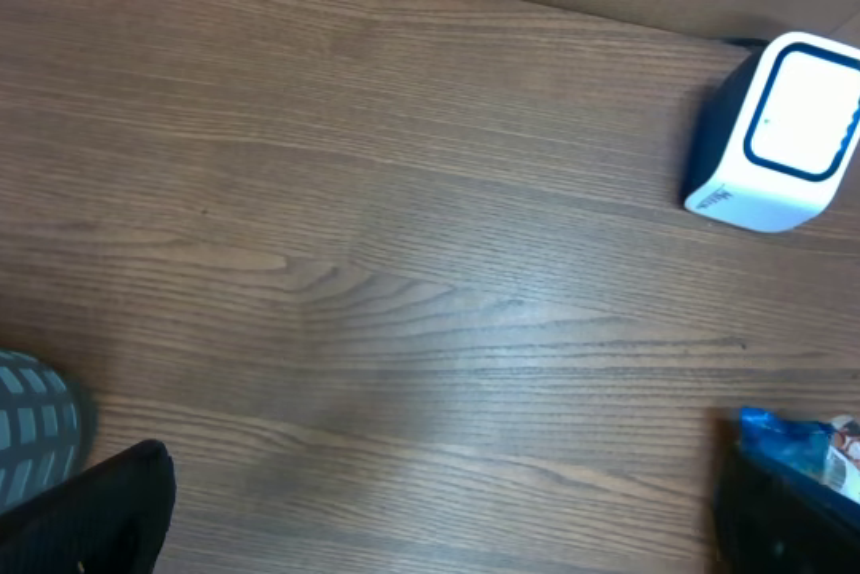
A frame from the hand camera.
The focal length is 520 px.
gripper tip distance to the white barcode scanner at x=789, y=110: 398 mm
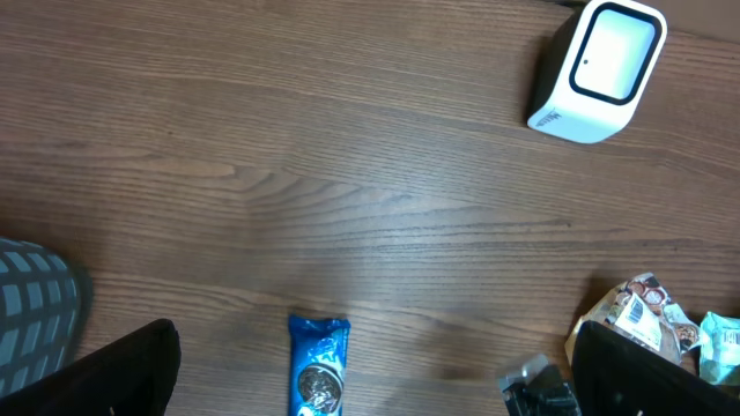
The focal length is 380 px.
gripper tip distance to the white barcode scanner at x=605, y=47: 397 mm
